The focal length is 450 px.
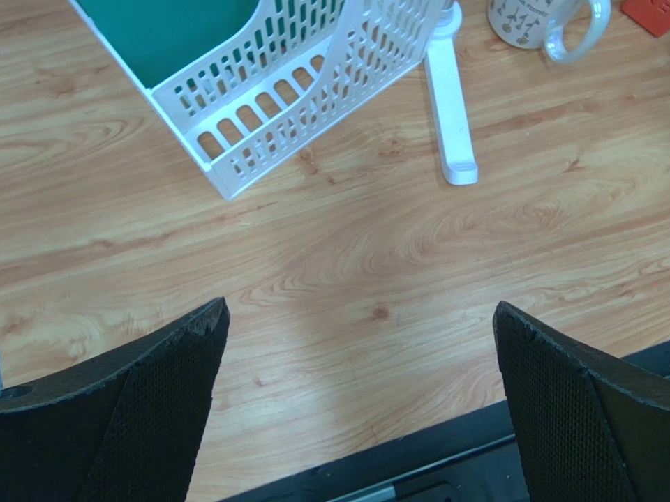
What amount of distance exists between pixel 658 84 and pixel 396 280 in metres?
0.379

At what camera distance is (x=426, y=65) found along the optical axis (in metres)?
0.474

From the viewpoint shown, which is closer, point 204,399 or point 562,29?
point 204,399

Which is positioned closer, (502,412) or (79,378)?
(79,378)

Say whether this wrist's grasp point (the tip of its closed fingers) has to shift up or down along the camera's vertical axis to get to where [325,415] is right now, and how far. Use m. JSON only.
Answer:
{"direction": "down", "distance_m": 0.134}

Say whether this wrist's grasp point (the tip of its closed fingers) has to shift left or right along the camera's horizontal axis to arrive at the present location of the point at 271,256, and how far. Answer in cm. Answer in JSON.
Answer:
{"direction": "left", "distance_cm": 7.0}

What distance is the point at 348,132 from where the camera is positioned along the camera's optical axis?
471mm

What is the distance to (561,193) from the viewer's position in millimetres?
466

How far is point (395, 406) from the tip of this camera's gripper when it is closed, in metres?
0.308

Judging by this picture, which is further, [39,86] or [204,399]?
[39,86]

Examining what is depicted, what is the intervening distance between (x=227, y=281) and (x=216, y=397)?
0.108m

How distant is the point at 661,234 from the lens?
461mm

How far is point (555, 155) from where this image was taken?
47.3cm

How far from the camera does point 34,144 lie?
0.460 meters

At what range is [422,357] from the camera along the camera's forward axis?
43.3 cm

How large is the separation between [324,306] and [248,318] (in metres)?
0.072

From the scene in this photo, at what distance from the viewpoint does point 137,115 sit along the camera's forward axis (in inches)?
18.44

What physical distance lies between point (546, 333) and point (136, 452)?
0.315 feet

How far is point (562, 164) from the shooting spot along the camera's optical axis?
471 millimetres

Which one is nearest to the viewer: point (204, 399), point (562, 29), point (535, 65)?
point (204, 399)

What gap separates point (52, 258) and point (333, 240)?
0.875 ft

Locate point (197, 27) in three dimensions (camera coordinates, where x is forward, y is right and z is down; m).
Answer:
(0.408, -0.122, -0.198)

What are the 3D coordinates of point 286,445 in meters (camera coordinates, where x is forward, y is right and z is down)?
(0.417, -0.044, 0.180)

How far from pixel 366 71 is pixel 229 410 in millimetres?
335

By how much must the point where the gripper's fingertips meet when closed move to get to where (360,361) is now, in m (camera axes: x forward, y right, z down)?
(0.283, 0.016, 0.085)

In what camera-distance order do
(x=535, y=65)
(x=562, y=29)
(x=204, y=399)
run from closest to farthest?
(x=204, y=399) → (x=562, y=29) → (x=535, y=65)

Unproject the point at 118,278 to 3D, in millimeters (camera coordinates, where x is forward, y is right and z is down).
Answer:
(440, -205, 26)
